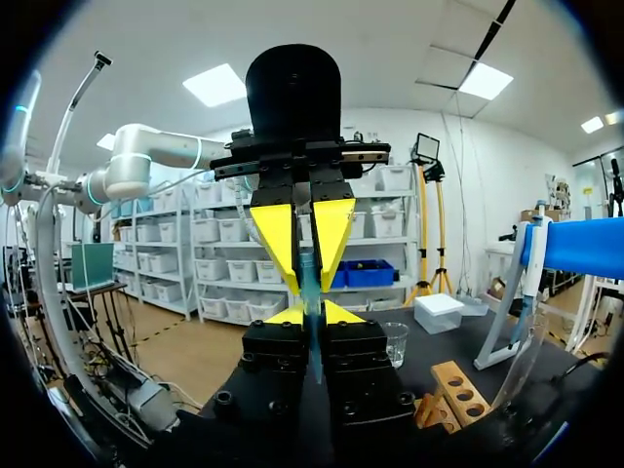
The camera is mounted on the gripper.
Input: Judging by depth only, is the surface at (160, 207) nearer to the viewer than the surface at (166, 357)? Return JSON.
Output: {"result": false}
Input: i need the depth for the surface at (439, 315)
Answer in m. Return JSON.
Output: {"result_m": 0.41}
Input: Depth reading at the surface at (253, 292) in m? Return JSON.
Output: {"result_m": 2.25}
